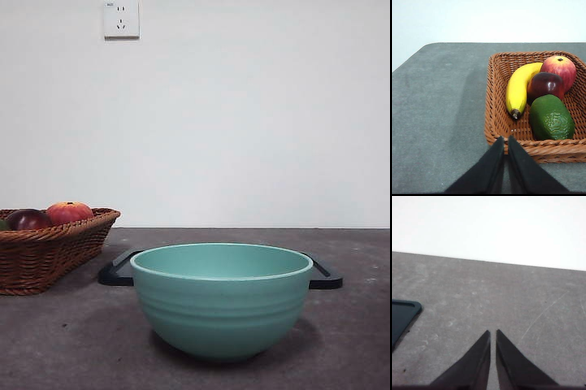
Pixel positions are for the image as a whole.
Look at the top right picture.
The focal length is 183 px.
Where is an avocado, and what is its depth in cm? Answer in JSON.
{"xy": [551, 118], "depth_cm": 23.6}
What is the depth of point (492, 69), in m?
0.35
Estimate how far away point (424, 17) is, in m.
0.66
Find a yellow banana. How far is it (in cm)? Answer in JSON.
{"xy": [518, 86], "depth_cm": 32.4}
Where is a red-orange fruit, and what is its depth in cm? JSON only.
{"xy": [560, 68], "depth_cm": 33.6}
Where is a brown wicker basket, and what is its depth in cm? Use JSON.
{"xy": [499, 121], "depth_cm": 25.2}
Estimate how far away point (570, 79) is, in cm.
34.3
